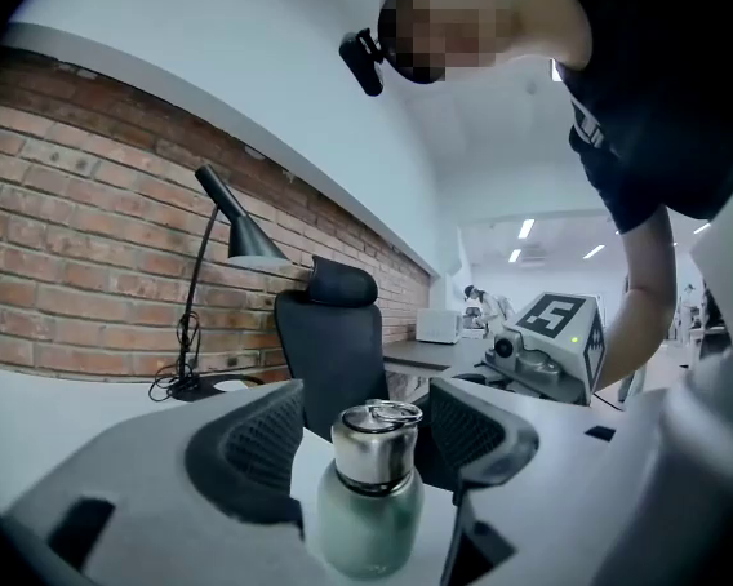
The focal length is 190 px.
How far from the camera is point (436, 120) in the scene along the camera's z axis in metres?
1.641

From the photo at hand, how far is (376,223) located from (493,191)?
1.936m

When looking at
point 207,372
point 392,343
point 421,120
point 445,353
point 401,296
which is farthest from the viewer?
point 421,120

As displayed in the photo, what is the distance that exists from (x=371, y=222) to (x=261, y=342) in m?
0.751

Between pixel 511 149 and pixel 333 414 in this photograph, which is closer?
pixel 333 414

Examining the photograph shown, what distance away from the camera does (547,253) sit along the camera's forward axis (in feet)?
11.749

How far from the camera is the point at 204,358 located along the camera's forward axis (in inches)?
16.22

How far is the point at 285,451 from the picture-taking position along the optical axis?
8.5 cm

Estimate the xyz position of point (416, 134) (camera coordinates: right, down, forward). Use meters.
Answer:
(0.504, -1.625, 1.617)

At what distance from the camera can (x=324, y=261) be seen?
0.664m

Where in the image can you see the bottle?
[371, 513]

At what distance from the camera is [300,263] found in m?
0.698

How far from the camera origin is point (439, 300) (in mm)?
2078

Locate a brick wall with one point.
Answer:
(71, 254)

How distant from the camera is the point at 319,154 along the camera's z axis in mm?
584

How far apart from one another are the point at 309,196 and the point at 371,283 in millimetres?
447

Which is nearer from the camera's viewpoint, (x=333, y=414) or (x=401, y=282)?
(x=333, y=414)

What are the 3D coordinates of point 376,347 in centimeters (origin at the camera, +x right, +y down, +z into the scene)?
(4.3, 24.5, 84.4)

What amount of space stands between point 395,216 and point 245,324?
96.0 cm
